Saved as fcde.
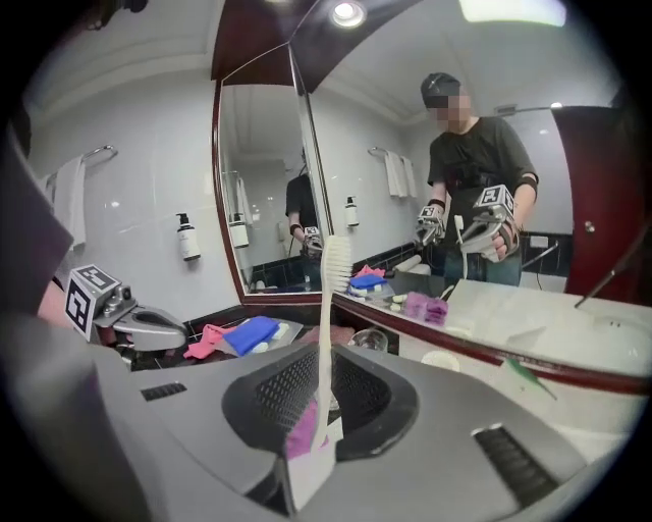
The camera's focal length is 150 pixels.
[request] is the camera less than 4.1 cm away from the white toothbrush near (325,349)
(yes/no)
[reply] No
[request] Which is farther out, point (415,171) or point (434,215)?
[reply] Point (415,171)
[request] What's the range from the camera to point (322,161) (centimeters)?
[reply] Around 73.6 cm
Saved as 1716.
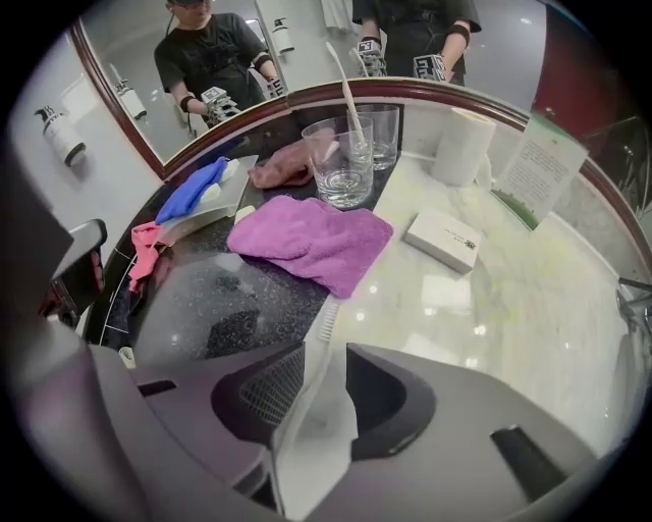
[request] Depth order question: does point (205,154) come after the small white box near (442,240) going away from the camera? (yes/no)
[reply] Yes
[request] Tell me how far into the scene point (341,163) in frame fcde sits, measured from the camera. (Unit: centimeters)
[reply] Around 81.0 cm
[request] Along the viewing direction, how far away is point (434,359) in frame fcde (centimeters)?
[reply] Around 19.2 cm
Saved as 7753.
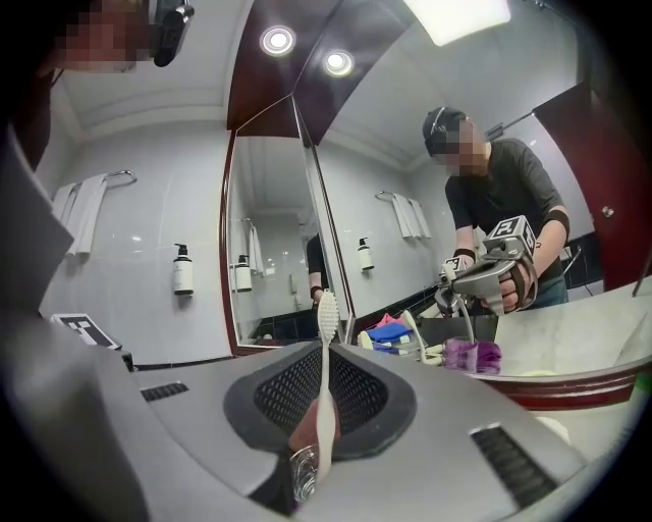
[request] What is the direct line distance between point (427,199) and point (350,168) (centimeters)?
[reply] Around 91.2 cm
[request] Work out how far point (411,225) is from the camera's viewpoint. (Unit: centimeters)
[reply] Around 108.3 cm
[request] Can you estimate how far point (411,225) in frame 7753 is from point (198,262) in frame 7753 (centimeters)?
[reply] Around 130.1 cm
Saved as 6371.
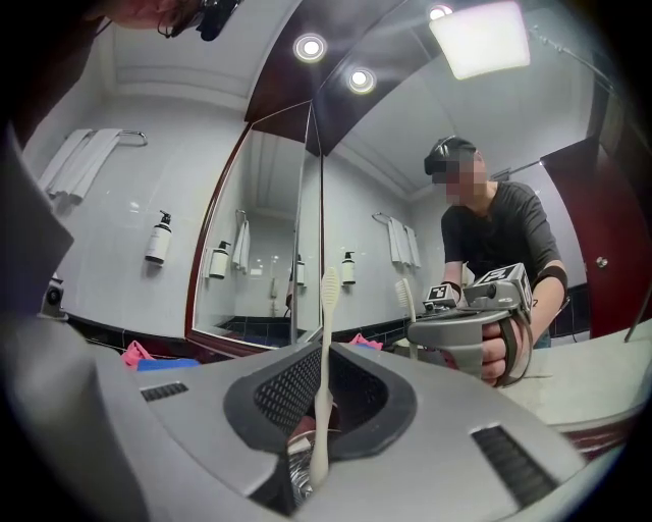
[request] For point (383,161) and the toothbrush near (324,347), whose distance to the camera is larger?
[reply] Point (383,161)
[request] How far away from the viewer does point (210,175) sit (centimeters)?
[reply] Around 48.9 cm
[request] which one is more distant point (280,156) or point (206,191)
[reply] Point (280,156)
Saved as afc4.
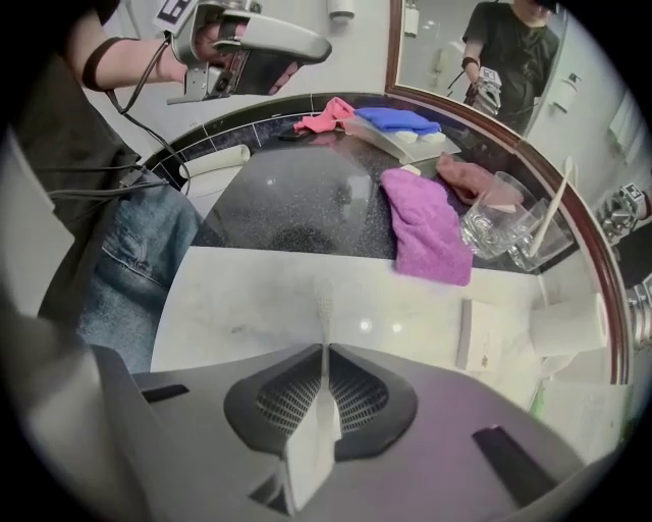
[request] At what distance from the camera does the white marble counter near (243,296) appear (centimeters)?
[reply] Around 16.3 cm
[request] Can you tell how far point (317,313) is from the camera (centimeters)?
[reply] Around 15.0 cm
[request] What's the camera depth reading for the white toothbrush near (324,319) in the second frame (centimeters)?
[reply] Around 13.4 cm
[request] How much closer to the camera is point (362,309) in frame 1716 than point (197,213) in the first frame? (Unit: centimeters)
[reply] 32.2 cm
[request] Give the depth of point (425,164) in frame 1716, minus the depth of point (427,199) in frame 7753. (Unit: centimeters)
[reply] -111.9 cm
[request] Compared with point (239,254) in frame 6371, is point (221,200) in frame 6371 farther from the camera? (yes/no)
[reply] No
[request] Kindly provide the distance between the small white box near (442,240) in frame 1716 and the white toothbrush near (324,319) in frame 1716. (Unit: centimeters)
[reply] Around 13.7 cm
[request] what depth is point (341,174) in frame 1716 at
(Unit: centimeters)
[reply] Around 15.9 cm
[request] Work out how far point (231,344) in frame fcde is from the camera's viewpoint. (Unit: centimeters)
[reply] Around 37.5 cm
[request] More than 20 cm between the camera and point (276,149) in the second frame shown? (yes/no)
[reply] Yes
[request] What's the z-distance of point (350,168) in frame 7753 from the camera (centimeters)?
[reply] Around 98.8 cm
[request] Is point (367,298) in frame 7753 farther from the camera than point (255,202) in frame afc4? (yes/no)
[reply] Yes
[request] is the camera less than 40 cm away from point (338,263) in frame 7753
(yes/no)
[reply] No
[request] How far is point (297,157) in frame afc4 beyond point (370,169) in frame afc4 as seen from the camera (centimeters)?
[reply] Around 3.9 cm
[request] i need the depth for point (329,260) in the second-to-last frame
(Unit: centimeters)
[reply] Around 74.7 cm
